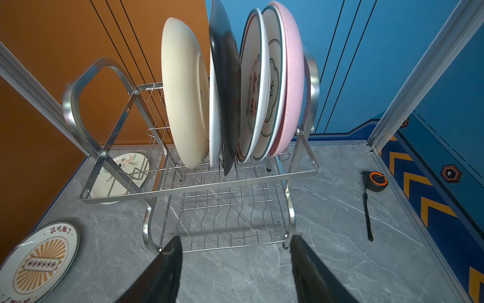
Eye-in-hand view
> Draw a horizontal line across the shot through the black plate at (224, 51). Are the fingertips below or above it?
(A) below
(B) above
A
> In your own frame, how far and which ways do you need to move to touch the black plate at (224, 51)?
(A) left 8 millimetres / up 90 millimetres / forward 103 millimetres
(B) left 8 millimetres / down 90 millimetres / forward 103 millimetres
A
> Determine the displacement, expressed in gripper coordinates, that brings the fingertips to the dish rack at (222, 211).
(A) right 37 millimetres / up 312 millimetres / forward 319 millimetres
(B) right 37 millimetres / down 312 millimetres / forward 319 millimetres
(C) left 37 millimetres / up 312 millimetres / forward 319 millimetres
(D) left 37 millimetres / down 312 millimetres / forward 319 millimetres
D
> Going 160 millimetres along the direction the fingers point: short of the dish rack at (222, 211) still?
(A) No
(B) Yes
B
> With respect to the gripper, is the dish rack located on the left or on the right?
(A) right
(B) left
B
